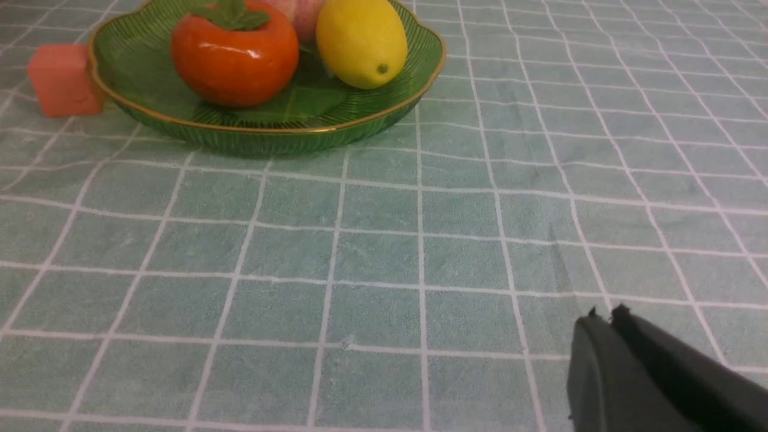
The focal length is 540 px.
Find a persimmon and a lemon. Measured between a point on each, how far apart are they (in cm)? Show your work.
Persimmon: at (233, 38), depth ≈ 35.4 cm
Lemon: at (361, 32), depth ≈ 38.4 cm
Offset in the image plane ≈ 8.2 cm
Depth offset = 38.4 - 35.4 = 3.0 cm
Straight-line distance = √(offset in the image plane² + depth offset²) = √(8.2² + 3.0²) = 8.7 cm
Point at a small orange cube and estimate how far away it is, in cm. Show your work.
Position in the image: (70, 96)
Opposite edges: (51, 44), (78, 115)
Size in pixels = √((78 - 51)² + (115 - 44)²) = 76 px
True size ≈ 5.1 cm
Distance from the camera = focal length · true size / size in pixels = 540 · 5.1 / 76 = 36.2 cm
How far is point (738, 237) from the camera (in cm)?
33.0
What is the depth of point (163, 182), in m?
0.327
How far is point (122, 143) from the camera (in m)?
0.355
